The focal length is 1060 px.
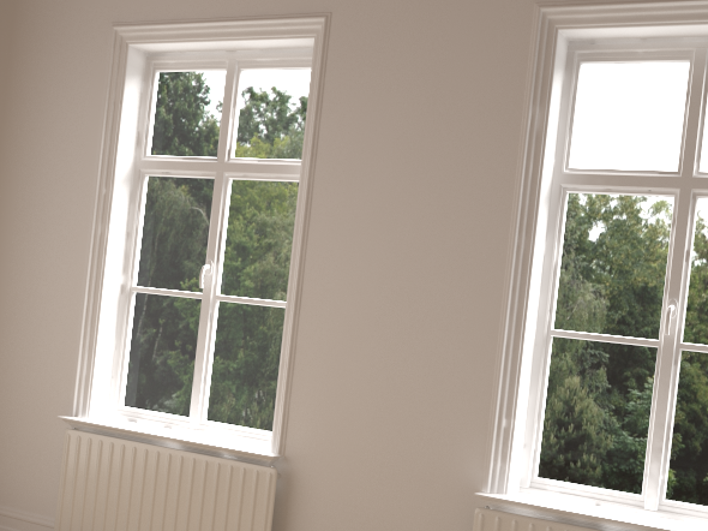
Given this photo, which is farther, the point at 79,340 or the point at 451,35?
the point at 79,340

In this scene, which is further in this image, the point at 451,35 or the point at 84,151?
the point at 84,151

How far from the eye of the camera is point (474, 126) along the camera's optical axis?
4363 millimetres

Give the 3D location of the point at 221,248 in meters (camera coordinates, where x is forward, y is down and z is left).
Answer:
(5.11, -0.08, 0.64)

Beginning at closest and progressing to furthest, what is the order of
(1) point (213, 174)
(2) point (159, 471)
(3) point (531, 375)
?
(3) point (531, 375), (2) point (159, 471), (1) point (213, 174)

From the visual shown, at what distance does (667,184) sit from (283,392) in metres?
1.82

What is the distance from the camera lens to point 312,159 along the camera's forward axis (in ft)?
15.4

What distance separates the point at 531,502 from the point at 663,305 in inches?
36.1

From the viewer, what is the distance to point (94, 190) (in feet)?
17.2

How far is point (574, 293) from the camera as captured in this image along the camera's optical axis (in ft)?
14.2

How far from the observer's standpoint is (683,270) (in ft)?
13.5

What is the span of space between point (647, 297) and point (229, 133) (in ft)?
6.98

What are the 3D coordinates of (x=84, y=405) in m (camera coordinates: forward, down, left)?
(5.20, 0.69, 1.33)

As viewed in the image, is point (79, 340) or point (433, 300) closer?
point (433, 300)

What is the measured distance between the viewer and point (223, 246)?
16.8 ft

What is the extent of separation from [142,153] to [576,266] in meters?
2.29

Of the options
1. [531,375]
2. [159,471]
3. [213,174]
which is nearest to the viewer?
[531,375]

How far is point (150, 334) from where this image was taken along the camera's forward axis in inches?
208

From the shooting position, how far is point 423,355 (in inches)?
172

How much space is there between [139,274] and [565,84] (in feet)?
7.54

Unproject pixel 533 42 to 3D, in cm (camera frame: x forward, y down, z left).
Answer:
(428, -88, -71)

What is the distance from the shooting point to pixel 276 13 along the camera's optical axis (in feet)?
15.9

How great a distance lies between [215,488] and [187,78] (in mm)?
2025
